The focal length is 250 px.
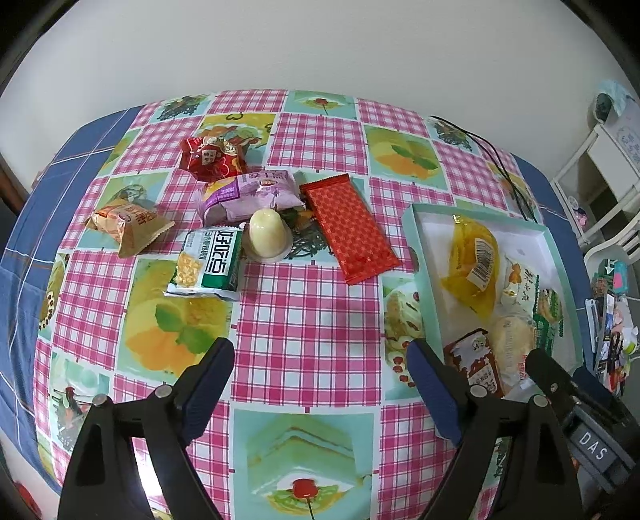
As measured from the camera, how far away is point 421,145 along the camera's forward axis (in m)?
0.319

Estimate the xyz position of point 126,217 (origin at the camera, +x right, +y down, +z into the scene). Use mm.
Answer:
(-178, -53, 172)

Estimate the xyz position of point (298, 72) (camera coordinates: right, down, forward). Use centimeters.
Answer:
(-3.5, -34.8, 31.6)

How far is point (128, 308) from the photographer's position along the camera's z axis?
7.25 inches

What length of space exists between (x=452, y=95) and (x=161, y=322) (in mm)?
571

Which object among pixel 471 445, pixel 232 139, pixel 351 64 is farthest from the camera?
pixel 351 64

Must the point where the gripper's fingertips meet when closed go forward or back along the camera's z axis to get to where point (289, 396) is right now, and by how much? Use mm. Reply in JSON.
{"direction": "forward", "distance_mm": 46}

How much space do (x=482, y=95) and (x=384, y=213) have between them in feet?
1.253

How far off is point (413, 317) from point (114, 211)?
30.9cm

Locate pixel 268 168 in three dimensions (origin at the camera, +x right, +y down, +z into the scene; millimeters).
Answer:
(-59, -125, 265)

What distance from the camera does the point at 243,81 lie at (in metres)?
0.322

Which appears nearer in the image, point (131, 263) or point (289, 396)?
point (289, 396)

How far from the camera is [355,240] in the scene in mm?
229

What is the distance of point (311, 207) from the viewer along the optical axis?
250mm

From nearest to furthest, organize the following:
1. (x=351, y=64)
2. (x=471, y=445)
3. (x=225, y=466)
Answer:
(x=471, y=445) → (x=225, y=466) → (x=351, y=64)

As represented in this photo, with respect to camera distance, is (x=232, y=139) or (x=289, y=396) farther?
(x=232, y=139)

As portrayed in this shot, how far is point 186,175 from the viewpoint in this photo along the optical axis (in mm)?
252

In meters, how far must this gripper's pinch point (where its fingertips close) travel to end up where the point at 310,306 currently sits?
0.080

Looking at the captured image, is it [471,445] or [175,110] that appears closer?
[471,445]

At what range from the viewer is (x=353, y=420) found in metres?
0.174

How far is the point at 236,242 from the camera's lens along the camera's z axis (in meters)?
0.197

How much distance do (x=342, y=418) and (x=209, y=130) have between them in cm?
38.4

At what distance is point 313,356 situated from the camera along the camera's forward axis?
19.2 centimetres

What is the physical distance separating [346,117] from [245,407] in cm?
39.2

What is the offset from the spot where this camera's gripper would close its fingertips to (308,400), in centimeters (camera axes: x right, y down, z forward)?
(-0.8, 6.4, 4.7)

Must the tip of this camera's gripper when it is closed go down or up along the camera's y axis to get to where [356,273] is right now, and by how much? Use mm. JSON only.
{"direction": "up", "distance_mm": 36}

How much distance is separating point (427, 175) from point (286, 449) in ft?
1.153
